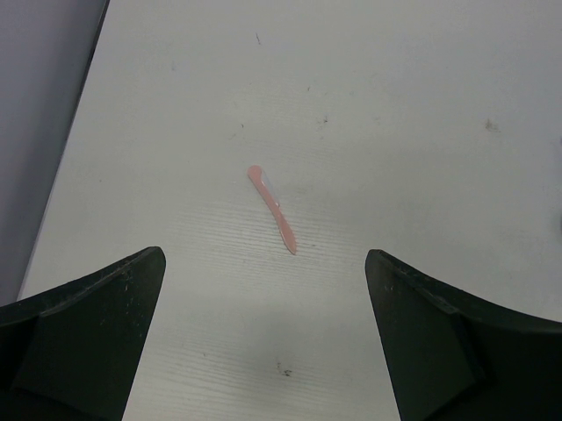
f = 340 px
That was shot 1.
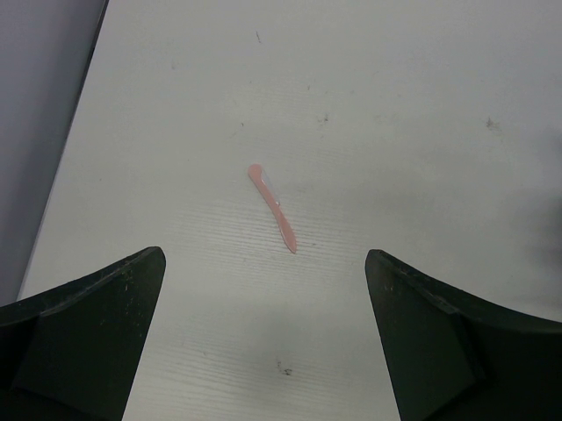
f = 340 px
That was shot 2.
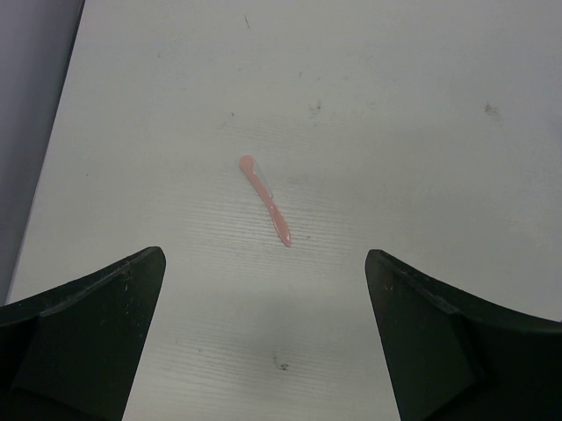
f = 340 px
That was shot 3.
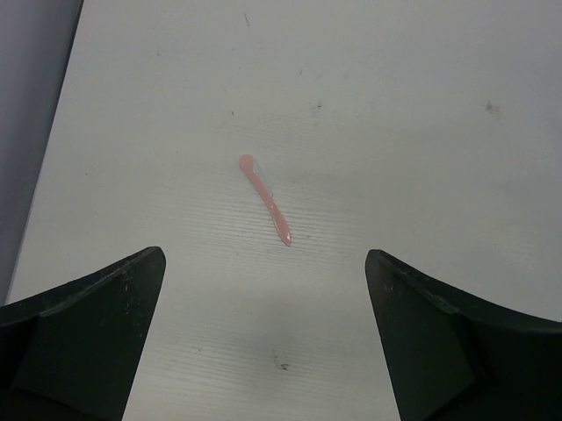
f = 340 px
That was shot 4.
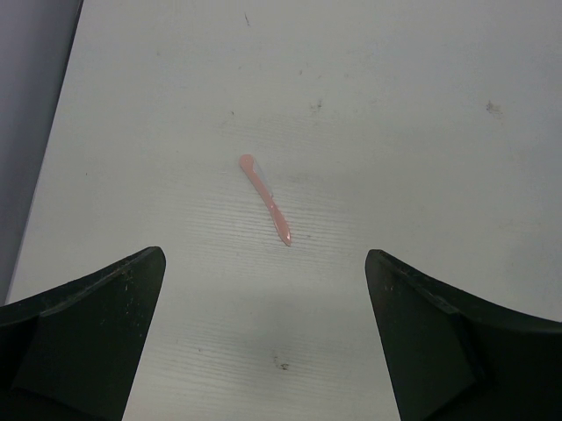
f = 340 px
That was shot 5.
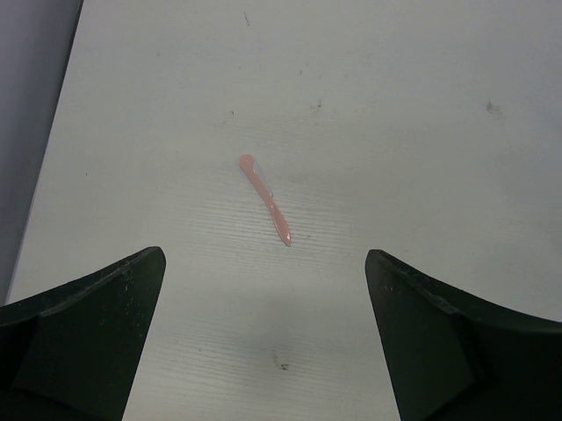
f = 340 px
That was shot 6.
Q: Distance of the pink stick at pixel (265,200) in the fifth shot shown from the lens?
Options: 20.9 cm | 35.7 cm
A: 35.7 cm
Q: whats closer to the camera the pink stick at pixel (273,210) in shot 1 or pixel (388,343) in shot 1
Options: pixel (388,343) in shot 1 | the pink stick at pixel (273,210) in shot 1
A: pixel (388,343) in shot 1
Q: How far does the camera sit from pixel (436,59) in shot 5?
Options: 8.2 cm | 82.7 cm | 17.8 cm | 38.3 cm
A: 38.3 cm
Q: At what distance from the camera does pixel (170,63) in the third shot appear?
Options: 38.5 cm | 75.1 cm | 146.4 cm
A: 38.5 cm
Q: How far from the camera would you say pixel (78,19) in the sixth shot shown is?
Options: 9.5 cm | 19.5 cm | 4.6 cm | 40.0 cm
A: 40.0 cm
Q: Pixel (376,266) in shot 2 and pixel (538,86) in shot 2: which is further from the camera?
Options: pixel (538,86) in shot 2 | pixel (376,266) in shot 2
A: pixel (538,86) in shot 2
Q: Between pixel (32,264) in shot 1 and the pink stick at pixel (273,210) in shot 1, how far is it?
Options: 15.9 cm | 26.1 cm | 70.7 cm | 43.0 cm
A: 26.1 cm
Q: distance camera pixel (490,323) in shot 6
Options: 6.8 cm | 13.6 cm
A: 6.8 cm
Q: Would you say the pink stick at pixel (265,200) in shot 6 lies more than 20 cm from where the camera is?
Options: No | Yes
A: Yes
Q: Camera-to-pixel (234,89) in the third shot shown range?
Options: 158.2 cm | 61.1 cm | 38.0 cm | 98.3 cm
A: 38.0 cm
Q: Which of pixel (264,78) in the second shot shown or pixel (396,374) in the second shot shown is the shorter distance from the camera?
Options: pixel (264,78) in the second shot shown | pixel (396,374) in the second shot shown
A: pixel (396,374) in the second shot shown
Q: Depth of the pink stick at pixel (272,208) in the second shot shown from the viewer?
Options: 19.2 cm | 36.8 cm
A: 36.8 cm
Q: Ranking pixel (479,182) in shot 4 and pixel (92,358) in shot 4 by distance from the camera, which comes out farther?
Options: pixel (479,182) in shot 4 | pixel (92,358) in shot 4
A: pixel (479,182) in shot 4
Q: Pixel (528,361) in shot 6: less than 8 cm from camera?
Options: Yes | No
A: Yes
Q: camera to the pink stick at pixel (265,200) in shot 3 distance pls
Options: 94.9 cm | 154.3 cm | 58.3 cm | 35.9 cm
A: 35.9 cm
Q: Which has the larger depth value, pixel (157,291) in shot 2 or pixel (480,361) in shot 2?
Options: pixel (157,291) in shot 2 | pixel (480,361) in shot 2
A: pixel (157,291) in shot 2
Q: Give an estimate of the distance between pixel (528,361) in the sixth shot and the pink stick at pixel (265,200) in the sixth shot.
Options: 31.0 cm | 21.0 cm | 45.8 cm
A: 31.0 cm
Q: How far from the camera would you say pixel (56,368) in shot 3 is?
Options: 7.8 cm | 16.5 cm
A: 7.8 cm
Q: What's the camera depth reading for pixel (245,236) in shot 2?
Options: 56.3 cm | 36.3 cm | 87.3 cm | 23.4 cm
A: 36.3 cm
